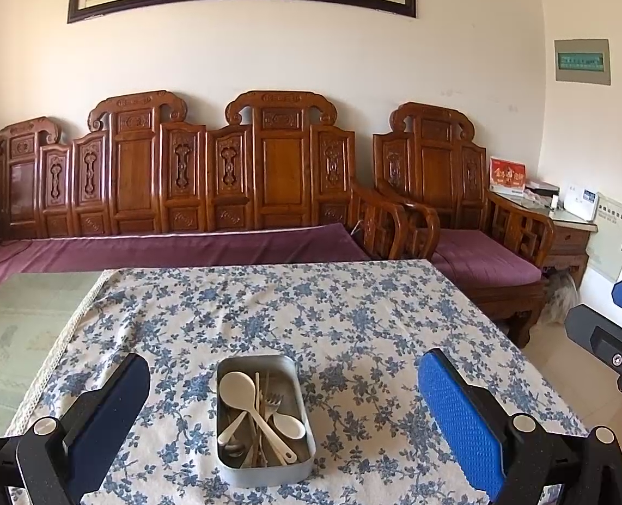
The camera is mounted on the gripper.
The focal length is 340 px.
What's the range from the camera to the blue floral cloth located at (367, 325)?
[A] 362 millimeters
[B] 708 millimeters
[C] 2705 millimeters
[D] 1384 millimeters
[B] 708 millimeters
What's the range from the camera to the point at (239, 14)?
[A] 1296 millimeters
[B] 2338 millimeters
[A] 1296 millimeters
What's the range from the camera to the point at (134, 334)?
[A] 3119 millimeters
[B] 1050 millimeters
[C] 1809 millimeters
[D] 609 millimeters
[D] 609 millimeters
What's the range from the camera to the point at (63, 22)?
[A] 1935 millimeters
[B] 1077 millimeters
[B] 1077 millimeters
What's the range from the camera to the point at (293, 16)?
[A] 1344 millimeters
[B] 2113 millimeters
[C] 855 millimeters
[A] 1344 millimeters
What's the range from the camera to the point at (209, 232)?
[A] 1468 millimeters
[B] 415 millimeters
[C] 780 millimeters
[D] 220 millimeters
[A] 1468 millimeters
